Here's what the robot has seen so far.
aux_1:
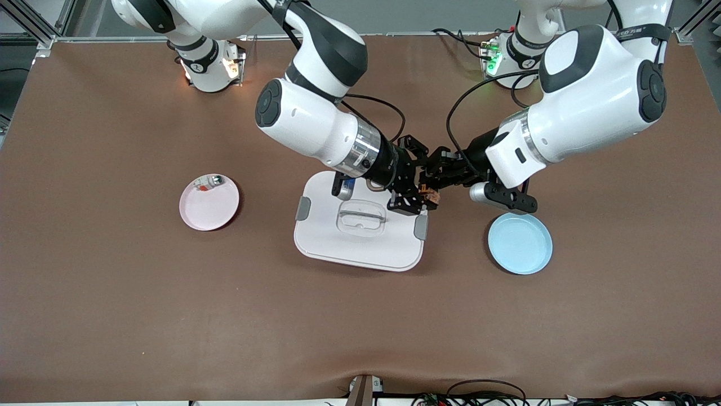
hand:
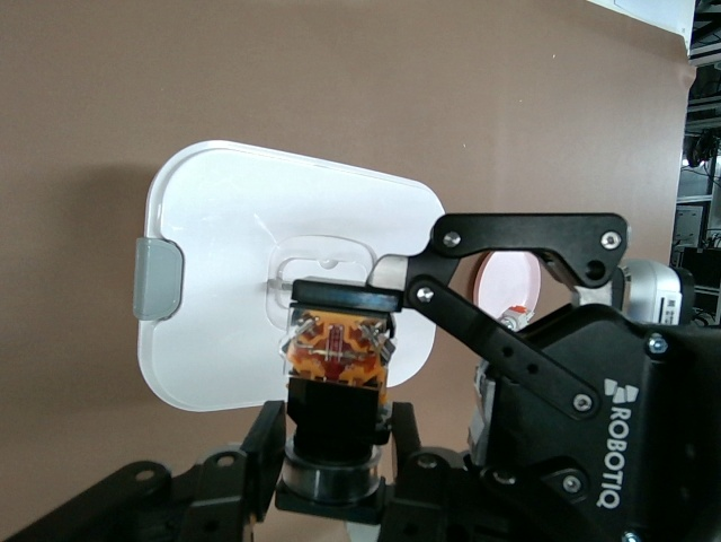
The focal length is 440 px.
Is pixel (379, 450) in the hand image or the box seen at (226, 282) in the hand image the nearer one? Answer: Of pixel (379, 450) in the hand image and the box seen at (226, 282) in the hand image, the camera is closer to pixel (379, 450) in the hand image.
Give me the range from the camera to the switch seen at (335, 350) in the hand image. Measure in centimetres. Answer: The camera depth at the switch seen at (335, 350) in the hand image is 13.1 cm.
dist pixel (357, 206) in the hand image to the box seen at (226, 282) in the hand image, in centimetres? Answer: The vector from pixel (357, 206) in the hand image to the box seen at (226, 282) in the hand image has a length of 15.2 cm.
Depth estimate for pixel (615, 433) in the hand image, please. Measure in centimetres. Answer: The depth of pixel (615, 433) in the hand image is 12.2 cm.
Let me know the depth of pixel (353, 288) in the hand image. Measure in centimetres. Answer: Pixel (353, 288) in the hand image lies at roughly 13.7 cm from the camera.
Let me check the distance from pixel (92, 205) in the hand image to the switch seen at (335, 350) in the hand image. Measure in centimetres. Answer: The 3D distance between pixel (92, 205) in the hand image and the switch seen at (335, 350) in the hand image comes to 42.1 cm.
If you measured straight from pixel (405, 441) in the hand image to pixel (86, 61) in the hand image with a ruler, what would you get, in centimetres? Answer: The vector from pixel (405, 441) in the hand image to pixel (86, 61) in the hand image has a length of 48.1 cm.
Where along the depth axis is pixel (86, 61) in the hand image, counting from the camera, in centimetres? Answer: The z-distance from the camera to pixel (86, 61) in the hand image is 42.2 cm.
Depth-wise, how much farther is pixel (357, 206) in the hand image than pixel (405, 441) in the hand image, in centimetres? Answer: The extra depth of pixel (357, 206) in the hand image over pixel (405, 441) in the hand image is 31.4 cm.
